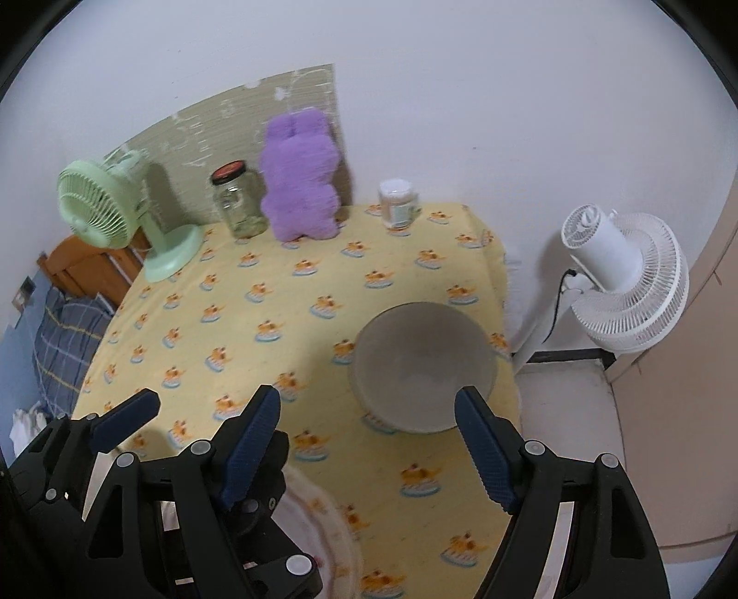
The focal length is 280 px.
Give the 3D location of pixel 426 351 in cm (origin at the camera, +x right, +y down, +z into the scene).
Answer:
(5.9, 3.5, 27.5)

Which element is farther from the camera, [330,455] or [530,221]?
[530,221]

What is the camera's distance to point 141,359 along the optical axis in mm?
356

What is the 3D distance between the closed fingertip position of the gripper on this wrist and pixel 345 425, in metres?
0.168

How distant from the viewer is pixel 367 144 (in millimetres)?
426

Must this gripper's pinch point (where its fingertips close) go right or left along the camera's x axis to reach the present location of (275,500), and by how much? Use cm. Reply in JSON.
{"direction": "left", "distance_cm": 3.4}

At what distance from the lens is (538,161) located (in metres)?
0.400

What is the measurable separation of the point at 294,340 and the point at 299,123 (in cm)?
34.1

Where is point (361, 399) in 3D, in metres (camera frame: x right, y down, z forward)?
(-0.004, 0.068, 0.223)

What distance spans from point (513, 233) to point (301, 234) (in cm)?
43.5

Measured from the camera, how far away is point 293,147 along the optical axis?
369 mm

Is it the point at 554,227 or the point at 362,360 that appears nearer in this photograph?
the point at 362,360

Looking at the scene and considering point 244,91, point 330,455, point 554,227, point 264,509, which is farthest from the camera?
point 554,227

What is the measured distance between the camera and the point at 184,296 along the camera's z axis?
16.76 inches

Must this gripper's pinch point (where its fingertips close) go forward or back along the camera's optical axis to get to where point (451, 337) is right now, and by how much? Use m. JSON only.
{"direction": "forward", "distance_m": 0.136}

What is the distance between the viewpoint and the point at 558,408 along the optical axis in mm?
888

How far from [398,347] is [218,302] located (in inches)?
11.73

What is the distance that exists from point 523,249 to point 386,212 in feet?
1.149

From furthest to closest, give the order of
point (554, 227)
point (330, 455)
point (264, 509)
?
point (554, 227), point (330, 455), point (264, 509)

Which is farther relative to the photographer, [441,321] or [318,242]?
[318,242]

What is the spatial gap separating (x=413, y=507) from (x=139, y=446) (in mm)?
360

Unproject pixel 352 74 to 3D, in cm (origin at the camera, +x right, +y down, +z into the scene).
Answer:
(-2.2, -37.6, 32.4)

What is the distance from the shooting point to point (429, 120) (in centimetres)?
38.0

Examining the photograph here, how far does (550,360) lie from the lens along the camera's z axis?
3.283 feet

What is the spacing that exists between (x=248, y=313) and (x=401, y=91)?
419mm

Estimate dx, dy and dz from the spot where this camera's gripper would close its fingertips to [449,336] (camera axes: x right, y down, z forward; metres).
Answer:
(0.079, -0.017, 0.137)

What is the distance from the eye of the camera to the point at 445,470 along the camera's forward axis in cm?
23.7
